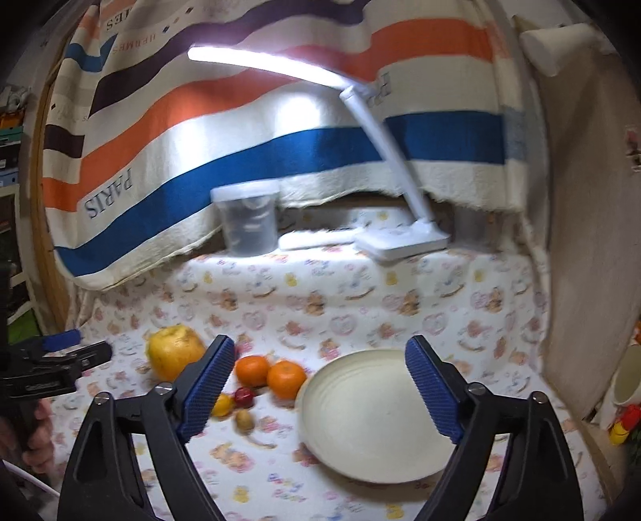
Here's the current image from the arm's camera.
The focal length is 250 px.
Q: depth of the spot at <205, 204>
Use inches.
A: 13.4
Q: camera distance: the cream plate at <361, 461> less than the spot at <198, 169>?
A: Yep.
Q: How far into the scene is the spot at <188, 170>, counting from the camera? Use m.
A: 0.301
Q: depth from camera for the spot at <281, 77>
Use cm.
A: 27.4
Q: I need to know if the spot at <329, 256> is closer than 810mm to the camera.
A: Yep.
